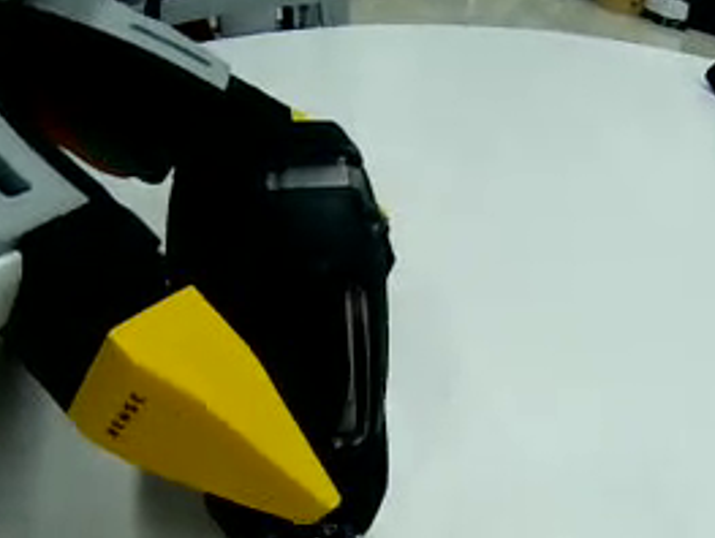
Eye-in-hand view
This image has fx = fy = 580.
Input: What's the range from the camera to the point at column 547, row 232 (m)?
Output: 0.240m
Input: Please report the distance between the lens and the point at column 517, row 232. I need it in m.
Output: 0.239m
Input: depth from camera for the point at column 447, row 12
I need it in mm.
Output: 3231mm
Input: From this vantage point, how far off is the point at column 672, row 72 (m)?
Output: 0.465m
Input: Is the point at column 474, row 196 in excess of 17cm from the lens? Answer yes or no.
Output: yes
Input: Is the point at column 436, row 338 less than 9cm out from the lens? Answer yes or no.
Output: no
